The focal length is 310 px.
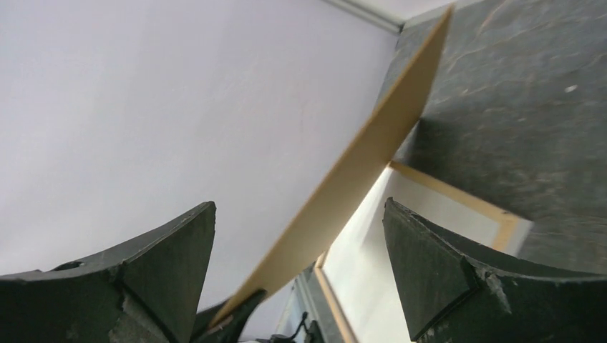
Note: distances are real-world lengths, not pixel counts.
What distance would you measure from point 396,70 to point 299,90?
24.3 cm

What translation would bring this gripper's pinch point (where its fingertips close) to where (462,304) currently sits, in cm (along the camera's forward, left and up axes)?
(-7.4, -4.1, -1.6)

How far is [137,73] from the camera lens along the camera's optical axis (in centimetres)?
71.8

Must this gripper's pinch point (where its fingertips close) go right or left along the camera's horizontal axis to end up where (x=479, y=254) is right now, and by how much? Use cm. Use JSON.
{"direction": "right", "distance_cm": 5.0}

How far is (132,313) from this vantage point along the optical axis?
7.5 cm

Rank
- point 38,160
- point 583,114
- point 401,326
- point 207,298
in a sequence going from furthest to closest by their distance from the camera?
point 207,298, point 38,160, point 401,326, point 583,114

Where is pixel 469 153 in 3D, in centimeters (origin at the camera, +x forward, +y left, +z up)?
(43.2, -23.6, 2.6)

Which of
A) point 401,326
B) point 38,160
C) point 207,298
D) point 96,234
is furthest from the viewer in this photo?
point 207,298

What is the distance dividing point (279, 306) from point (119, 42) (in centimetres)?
83.3

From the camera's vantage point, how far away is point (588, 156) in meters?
0.29

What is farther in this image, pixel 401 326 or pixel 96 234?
pixel 96 234

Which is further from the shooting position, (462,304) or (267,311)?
(267,311)

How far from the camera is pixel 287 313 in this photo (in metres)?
0.92

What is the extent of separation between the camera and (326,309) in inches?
27.60

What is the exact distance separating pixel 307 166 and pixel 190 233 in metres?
0.75

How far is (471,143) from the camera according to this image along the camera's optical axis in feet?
1.43

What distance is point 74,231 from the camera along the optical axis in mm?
785

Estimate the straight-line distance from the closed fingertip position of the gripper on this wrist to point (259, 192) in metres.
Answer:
0.71

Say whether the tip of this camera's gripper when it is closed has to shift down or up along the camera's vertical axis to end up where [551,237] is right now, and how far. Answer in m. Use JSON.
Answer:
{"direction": "down", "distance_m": 0.047}

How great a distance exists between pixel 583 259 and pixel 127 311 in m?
0.36

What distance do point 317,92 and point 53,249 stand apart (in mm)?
792

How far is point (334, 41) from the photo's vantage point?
78.4cm

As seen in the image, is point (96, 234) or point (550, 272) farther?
point (96, 234)

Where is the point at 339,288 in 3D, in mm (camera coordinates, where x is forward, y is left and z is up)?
(671, -82, -252)

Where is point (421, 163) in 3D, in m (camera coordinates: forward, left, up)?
(0.528, -0.204, 0.015)

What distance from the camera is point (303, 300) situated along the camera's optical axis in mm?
836

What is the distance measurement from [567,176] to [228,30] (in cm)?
70.0
